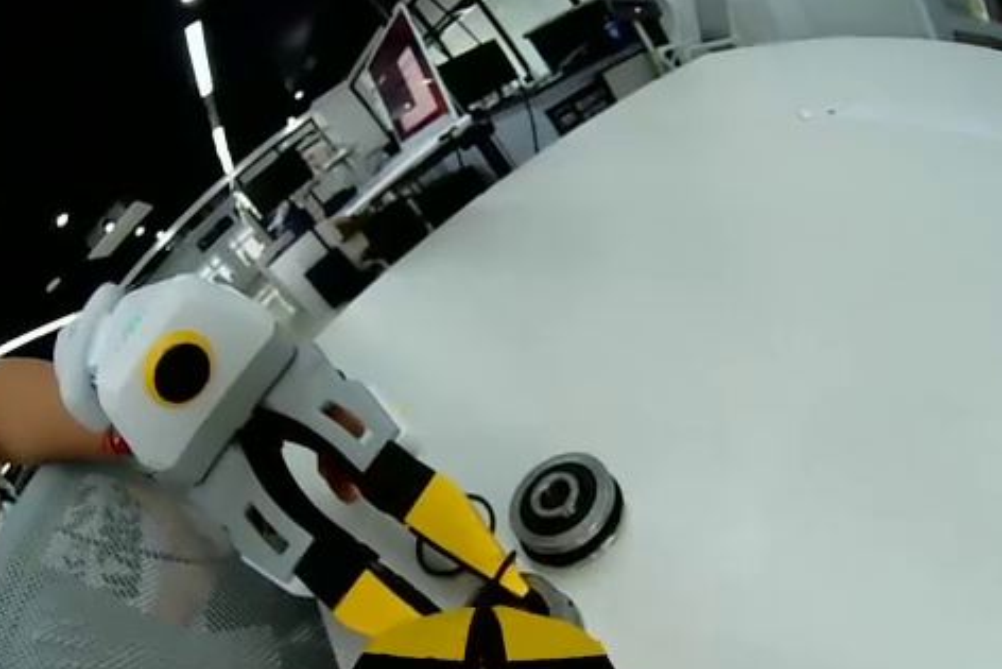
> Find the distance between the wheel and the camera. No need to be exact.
6 inches
